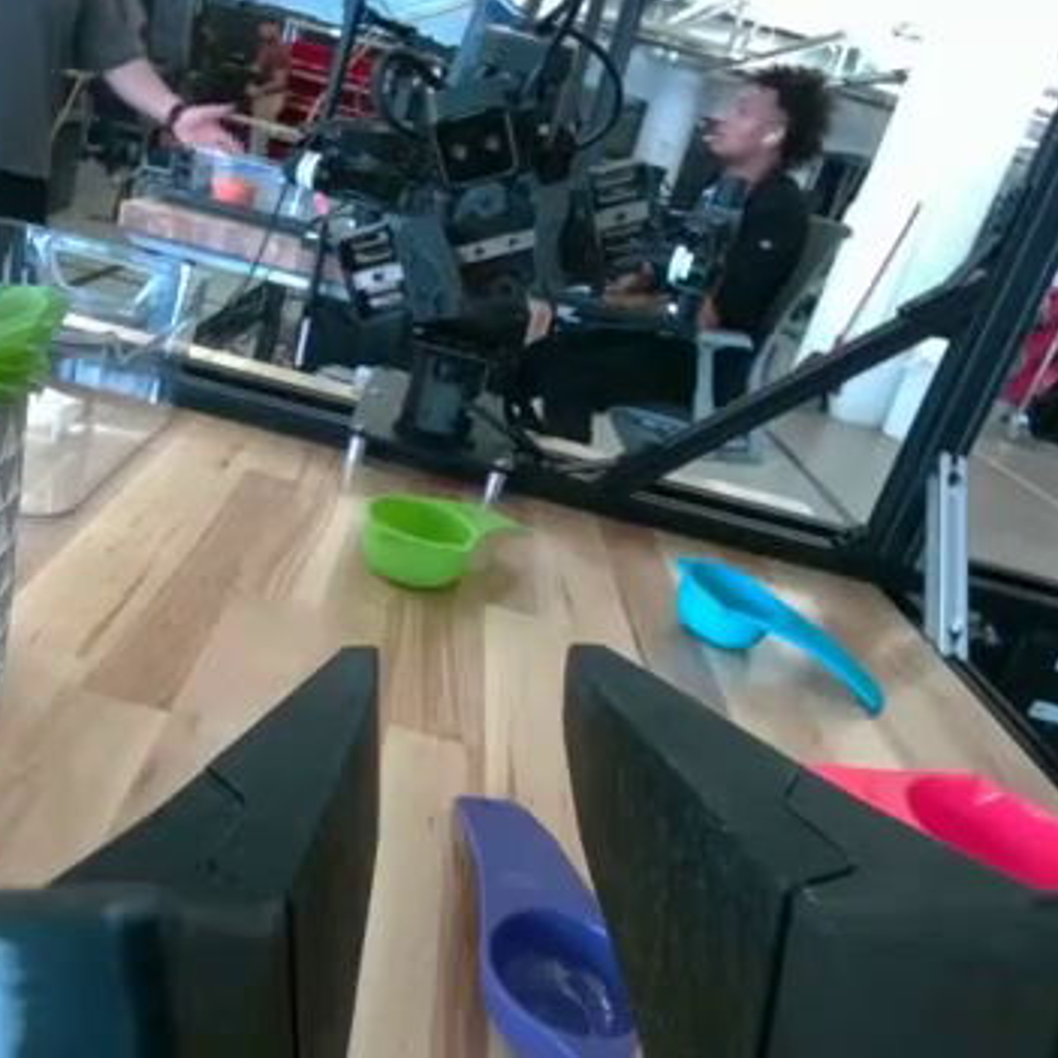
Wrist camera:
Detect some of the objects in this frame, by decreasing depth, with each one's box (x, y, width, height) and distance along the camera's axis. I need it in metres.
- green measuring cup: [362, 494, 159, 94]; 0.533 m
- purple measuring spoon: [458, 796, 178, 262]; 0.301 m

